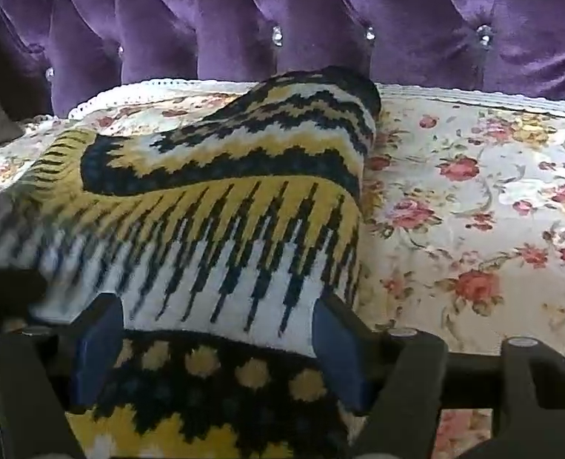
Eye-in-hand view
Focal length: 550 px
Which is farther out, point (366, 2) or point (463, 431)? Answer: My answer is point (366, 2).
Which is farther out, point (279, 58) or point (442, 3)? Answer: My answer is point (279, 58).
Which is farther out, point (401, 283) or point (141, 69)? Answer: My answer is point (141, 69).
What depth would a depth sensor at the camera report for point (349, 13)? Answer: 16.0 in from the camera.
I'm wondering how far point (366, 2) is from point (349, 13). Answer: Straight line: 0.8 in.
